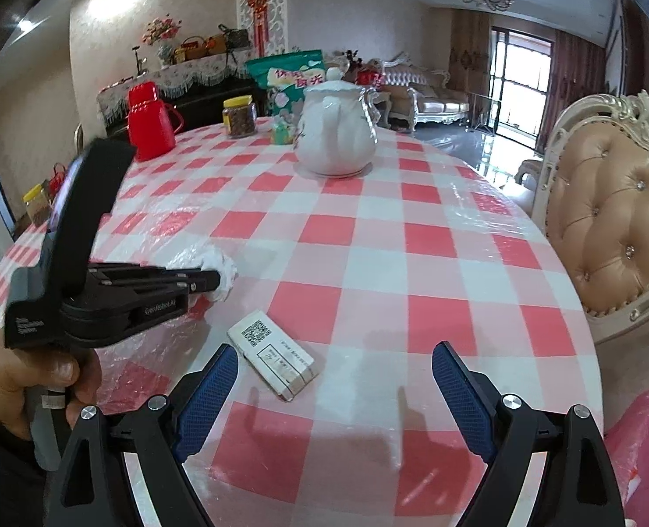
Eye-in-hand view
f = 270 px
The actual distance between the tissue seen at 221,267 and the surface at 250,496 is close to 7.1 inches.
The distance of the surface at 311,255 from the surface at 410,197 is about 6.9 inches.
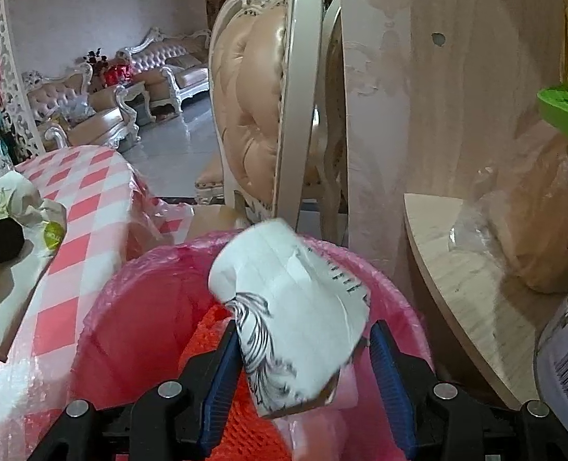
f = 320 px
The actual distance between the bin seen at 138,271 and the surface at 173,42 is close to 208.3 inches.
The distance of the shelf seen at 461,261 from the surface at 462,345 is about 2.4 inches.
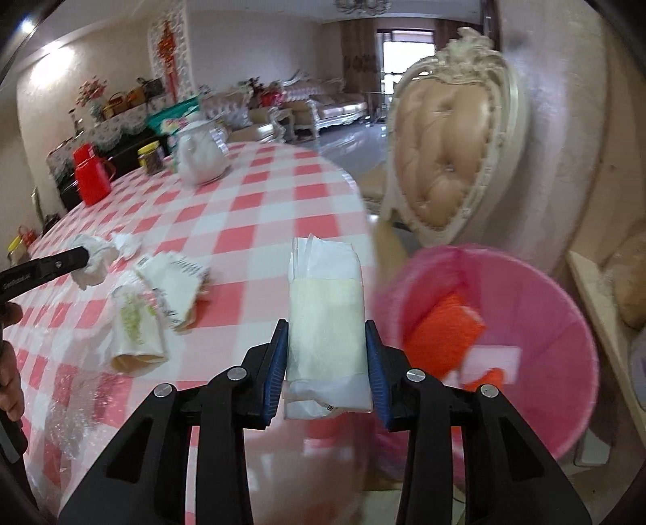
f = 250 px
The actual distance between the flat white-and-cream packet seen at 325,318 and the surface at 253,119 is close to 134.0 inches.
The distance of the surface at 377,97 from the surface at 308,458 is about 228.2 inches.
